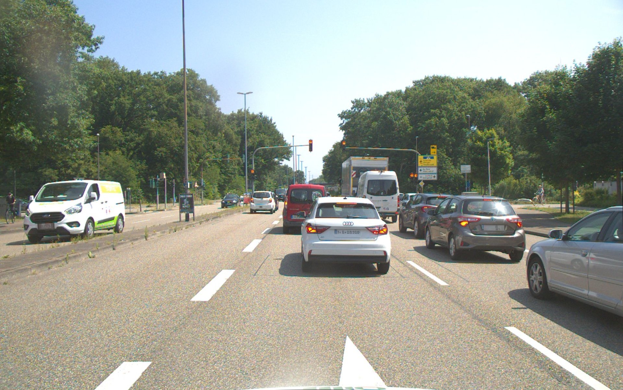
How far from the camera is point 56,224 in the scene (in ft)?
56.1

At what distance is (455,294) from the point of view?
26.1 ft

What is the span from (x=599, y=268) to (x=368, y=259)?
4.09 meters

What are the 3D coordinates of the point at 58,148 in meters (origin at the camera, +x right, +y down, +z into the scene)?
(-20.41, -3.25, 41.44)

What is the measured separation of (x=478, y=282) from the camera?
9230 mm

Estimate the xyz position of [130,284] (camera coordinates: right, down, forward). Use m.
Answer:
(-3.03, 1.43, 8.53)

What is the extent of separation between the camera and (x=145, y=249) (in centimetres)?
1370

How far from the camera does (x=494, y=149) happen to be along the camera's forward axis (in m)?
53.6

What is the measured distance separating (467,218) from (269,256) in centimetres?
473

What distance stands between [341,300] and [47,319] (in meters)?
3.76

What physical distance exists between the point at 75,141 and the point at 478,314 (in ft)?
130

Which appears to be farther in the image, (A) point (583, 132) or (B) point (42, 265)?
(A) point (583, 132)

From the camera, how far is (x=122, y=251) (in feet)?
42.4

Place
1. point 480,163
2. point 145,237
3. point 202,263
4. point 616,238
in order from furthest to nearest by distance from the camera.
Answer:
point 480,163 → point 145,237 → point 202,263 → point 616,238

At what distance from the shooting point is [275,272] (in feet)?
32.7

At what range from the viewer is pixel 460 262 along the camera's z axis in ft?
38.9

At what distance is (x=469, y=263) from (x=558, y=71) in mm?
24109

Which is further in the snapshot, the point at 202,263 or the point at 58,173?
the point at 58,173

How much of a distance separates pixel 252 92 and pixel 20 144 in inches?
778

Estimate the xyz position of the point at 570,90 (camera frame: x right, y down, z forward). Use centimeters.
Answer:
(1258, -476, 2593)

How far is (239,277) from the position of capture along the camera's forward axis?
9.36 metres

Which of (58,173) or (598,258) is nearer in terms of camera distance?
(598,258)

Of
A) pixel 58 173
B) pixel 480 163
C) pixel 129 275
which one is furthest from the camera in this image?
pixel 58 173
